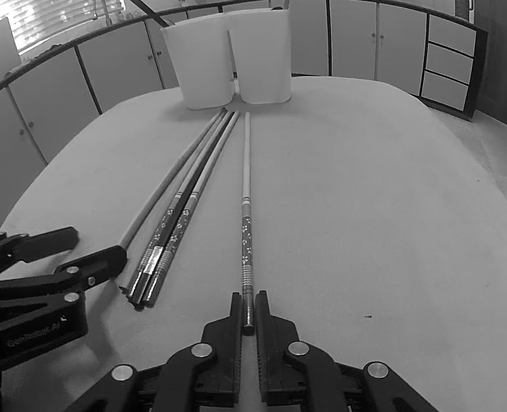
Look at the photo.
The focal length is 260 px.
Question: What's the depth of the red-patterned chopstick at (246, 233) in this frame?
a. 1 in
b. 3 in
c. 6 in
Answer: c

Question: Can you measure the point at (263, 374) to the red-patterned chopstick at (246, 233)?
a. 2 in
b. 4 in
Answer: b

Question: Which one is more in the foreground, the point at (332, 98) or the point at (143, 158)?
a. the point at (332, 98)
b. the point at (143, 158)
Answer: b

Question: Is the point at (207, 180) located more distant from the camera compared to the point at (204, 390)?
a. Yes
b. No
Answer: a

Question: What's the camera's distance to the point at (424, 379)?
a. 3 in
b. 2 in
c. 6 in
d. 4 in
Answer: a

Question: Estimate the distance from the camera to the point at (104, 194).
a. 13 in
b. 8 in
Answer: b

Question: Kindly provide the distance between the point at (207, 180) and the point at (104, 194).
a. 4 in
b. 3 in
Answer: a

